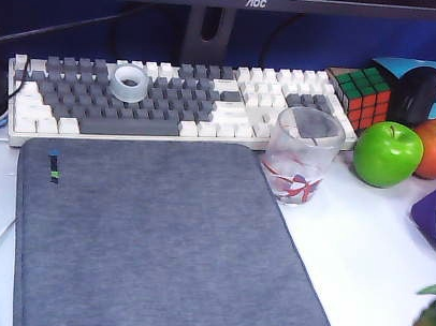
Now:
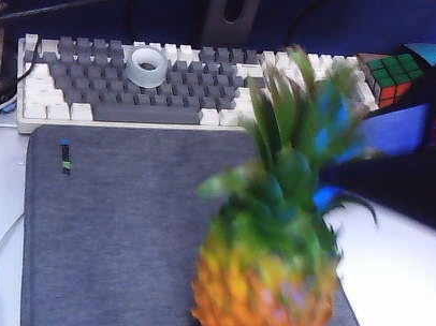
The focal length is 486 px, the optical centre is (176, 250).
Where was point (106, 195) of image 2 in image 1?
[92, 202]
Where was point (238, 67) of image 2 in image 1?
[215, 82]
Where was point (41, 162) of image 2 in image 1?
[31, 172]
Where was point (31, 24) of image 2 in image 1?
[21, 45]
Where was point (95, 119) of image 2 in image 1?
[81, 132]
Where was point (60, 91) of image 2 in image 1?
[48, 107]
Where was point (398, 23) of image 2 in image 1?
[366, 39]
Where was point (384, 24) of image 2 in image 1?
[353, 40]
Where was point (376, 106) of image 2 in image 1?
[345, 117]
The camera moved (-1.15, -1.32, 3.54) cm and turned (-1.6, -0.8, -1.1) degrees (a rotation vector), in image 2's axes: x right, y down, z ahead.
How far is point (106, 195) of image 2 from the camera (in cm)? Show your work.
In image 1: (92, 202)
Lens distortion: small
Without the rotation = (92, 202) rotated by (1.6, 0.8, 1.1) degrees = (100, 187)
Disparity in y = 187 - 195 = -8 px, too small to triangulate
Estimated depth ~ 45.9 cm
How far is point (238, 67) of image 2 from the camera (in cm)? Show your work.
In image 1: (215, 82)
Lens distortion: small
Without the rotation = (215, 82) rotated by (1.6, 0.8, 1.1) degrees = (226, 67)
Disparity in x = 226 - 238 = -12 px
Pixels from centre = 226 - 176 = 50 px
Depth = (focal length * move right - pixels from centre * move ahead) / disparity = (486 * (-1.15) - 50 * 3.54) / (-12) = (-558.9 - 177) / (-12) = -735.9 / (-12) = 61.3 cm
